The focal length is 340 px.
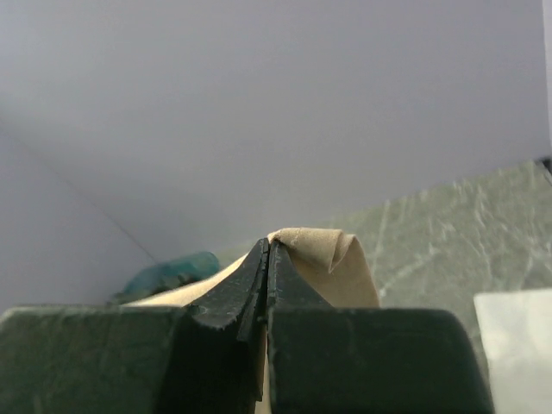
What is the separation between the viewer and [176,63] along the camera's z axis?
2.356 feet

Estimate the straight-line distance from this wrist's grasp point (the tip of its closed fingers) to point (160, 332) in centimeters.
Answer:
11.7

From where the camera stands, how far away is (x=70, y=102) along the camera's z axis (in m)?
0.817

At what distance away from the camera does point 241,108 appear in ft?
2.519

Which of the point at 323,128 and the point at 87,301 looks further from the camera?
the point at 87,301

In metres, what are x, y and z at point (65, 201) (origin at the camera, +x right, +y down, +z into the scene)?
(-0.637, -0.012, 0.983)

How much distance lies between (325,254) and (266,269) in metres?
0.036

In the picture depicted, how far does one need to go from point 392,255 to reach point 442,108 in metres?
0.331

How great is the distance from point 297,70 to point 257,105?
0.120 metres

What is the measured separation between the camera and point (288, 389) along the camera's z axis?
29mm

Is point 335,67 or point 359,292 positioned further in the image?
point 335,67

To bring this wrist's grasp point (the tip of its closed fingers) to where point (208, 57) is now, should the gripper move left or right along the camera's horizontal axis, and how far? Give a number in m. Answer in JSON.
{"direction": "left", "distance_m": 0.150}

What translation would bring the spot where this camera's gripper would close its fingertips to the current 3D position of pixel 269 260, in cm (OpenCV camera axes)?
(0.1, 0.0, -3.2)

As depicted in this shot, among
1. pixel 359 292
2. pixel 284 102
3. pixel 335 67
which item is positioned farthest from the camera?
pixel 284 102

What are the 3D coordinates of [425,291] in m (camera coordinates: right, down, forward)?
(0.278, 0.167, 0.658)

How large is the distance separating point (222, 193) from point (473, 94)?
644 millimetres

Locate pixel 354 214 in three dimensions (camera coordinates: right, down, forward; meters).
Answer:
(0.192, 0.024, 0.909)

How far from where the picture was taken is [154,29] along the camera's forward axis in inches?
26.63

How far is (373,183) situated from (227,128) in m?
0.387

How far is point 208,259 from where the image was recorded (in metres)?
0.956

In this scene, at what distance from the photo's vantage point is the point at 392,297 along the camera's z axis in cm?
68.3

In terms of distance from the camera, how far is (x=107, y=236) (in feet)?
3.526

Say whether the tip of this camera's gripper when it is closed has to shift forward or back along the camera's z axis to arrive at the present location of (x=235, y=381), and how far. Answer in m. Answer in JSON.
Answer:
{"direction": "back", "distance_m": 0.088}

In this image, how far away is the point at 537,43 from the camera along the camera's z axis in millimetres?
602

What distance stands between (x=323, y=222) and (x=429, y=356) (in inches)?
36.26

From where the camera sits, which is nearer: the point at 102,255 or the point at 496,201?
the point at 496,201

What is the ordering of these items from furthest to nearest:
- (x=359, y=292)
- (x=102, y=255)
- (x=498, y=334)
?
(x=102, y=255) > (x=498, y=334) > (x=359, y=292)
